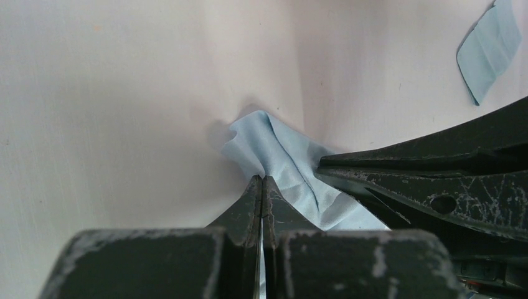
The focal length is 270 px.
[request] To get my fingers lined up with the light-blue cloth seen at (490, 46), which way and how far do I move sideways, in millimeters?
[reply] Right by 248 mm.
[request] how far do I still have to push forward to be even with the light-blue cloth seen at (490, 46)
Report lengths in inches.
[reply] 7.5 in.
